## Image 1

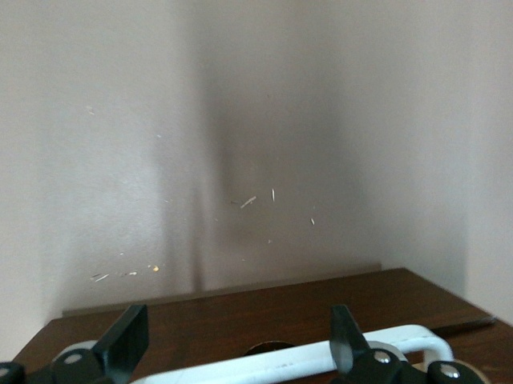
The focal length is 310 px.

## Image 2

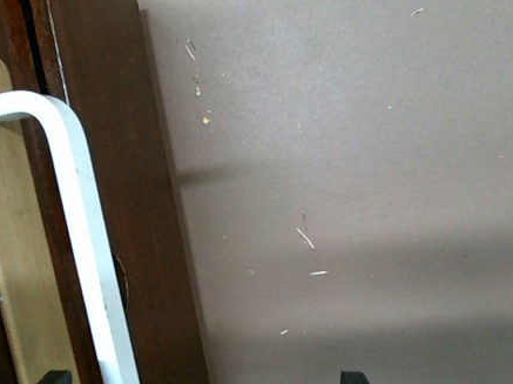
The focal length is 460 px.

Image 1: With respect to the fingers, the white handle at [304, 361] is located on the right.
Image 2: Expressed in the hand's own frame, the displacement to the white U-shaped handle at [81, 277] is 4.2 centimetres left, 4.0 centimetres up and 0.7 centimetres back.
